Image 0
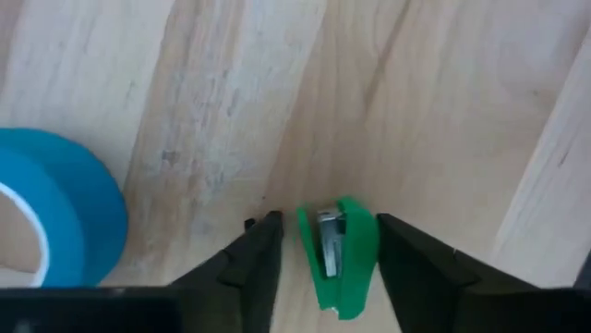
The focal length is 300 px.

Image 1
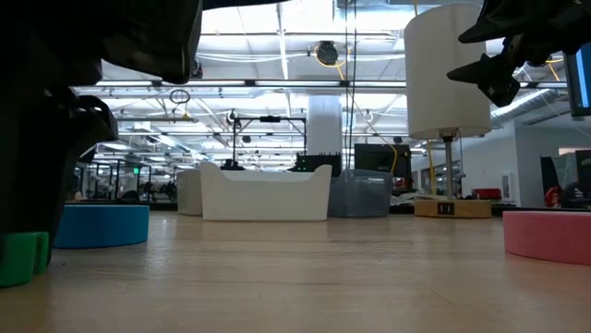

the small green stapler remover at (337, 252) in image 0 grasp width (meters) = 0.021
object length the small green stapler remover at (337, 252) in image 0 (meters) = 0.034
